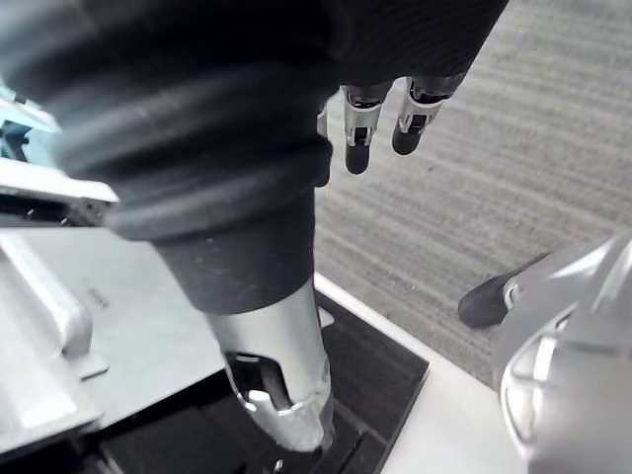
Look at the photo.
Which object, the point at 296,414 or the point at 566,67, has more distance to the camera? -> the point at 566,67
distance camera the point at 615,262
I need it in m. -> 0.088 metres
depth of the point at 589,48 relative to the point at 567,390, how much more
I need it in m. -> 0.391 metres
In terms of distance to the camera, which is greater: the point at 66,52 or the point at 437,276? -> the point at 437,276
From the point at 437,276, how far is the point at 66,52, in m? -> 0.638 metres
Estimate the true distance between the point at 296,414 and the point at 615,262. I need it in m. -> 0.104 metres
